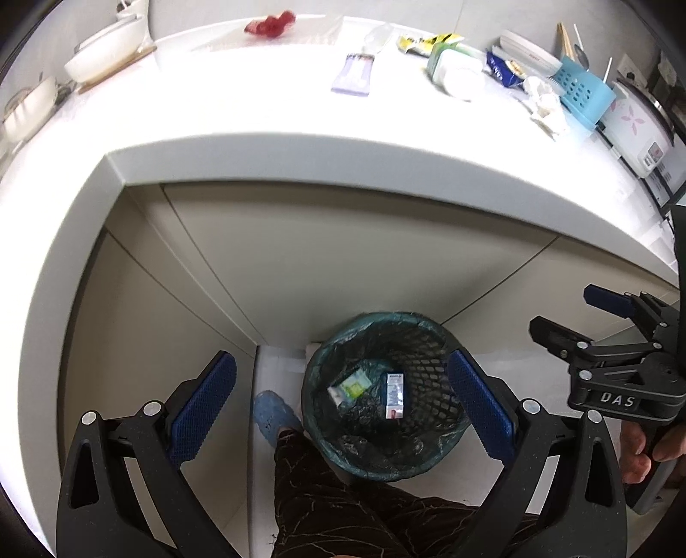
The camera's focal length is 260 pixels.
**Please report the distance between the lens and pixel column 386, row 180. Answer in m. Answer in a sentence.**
Along the camera's viewing axis, pixel column 386, row 180 is 0.155 meters out.

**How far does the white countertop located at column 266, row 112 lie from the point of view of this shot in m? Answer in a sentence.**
In this image, the depth of the white countertop located at column 266, row 112 is roughly 0.132 meters.

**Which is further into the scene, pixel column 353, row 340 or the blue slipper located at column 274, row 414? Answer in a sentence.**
Between pixel column 353, row 340 and the blue slipper located at column 274, row 414, the object deeper in the scene is the blue slipper located at column 274, row 414.

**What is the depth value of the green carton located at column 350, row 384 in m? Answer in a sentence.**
The green carton located at column 350, row 384 appears at a camera distance of 0.566 meters.

